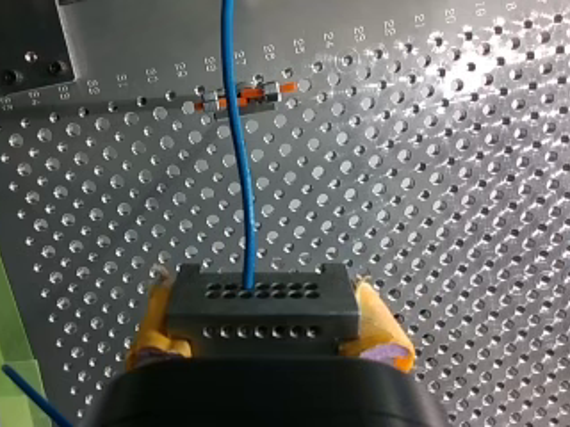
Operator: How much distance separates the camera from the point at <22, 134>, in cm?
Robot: About 35.8 centimetres.
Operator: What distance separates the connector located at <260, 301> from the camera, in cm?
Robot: It's roughly 11.8 centimetres from the lens.
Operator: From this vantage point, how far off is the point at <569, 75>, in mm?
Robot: Roughly 377 millimetres.
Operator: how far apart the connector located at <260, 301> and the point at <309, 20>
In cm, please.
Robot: They're about 28.0 centimetres apart.
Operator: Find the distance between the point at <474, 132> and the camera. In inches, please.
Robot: Its depth is about 15.0 inches.
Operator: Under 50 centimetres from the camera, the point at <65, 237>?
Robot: yes
